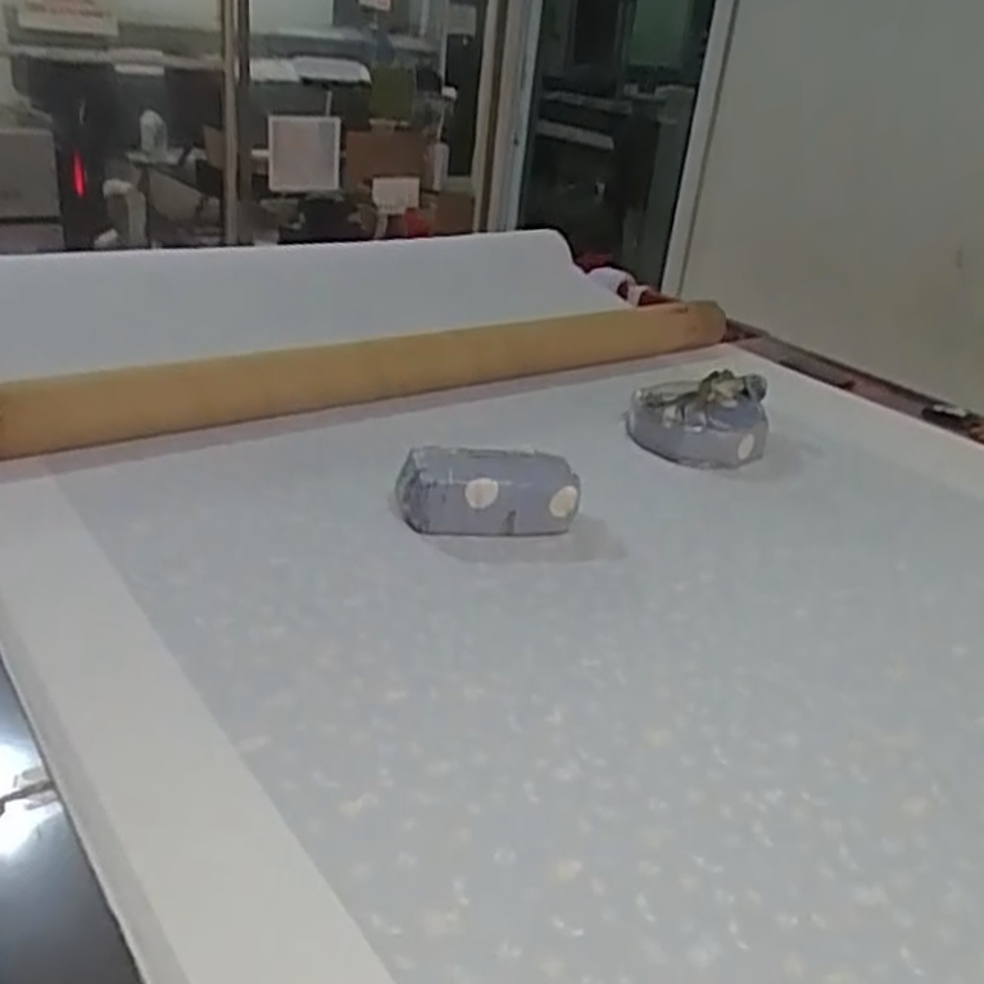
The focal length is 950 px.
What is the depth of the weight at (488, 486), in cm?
128.0
